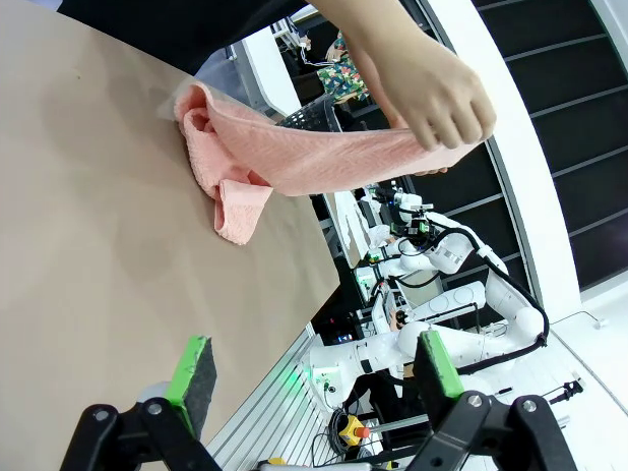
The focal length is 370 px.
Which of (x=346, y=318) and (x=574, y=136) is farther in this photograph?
(x=574, y=136)

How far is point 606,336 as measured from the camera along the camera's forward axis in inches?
108.91

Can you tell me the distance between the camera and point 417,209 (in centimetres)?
119.7

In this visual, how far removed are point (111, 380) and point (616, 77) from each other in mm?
5609

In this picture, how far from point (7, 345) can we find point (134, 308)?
0.17m

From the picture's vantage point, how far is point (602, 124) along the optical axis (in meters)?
3.53

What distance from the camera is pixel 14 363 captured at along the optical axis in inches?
8.33

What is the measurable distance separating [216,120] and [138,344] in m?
0.36

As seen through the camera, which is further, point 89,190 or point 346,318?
point 346,318

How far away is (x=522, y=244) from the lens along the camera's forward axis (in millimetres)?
4202

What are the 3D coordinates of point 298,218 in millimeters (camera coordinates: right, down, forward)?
(-46, -50, 1068)

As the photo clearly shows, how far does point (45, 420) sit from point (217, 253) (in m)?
0.39

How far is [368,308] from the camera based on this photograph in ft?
7.15

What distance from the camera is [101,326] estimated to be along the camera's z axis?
318 millimetres

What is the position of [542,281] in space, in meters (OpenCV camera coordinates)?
(2.831, 0.560, 3.972)

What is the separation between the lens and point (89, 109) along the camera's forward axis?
1.274 ft

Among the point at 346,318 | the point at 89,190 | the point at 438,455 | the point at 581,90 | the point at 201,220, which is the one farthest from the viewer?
the point at 581,90

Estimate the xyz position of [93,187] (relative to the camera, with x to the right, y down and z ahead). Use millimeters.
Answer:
(-251, -55, 369)

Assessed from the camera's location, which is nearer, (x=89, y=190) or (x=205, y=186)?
(x=89, y=190)

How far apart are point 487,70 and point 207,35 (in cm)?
441.0

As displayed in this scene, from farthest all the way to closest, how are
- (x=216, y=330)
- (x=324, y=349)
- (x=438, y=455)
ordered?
(x=324, y=349) → (x=216, y=330) → (x=438, y=455)

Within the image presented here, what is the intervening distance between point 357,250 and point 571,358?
251.1 centimetres

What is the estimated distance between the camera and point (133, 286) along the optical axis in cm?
38.3
